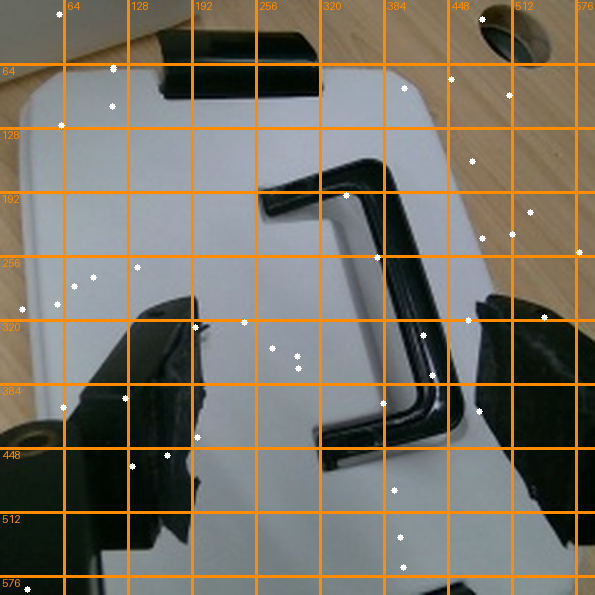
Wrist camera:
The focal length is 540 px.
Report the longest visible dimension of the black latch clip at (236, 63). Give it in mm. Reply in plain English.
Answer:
Measured end to end, the black latch clip at (236, 63) is approximately 65 mm.
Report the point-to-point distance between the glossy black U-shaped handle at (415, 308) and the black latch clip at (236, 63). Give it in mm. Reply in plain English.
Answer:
A string stretched from the glossy black U-shaped handle at (415, 308) to the black latch clip at (236, 63) would measure 127 mm.
